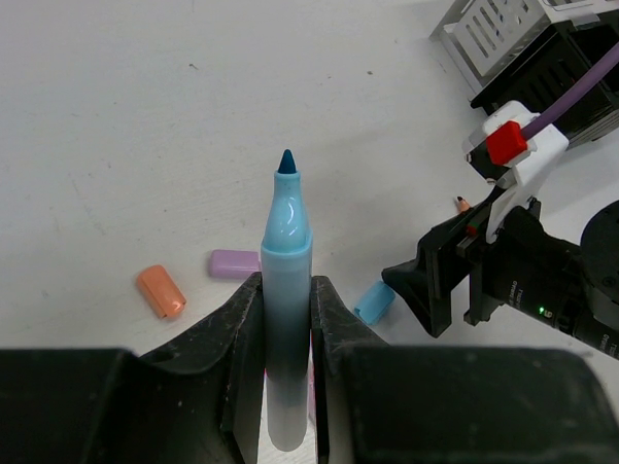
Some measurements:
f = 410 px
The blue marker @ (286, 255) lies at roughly 111mm from the camera.
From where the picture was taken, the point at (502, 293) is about 283mm away.
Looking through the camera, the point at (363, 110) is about 463mm away.
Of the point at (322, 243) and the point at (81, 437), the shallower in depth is the point at (81, 437).
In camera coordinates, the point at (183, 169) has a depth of 374mm.
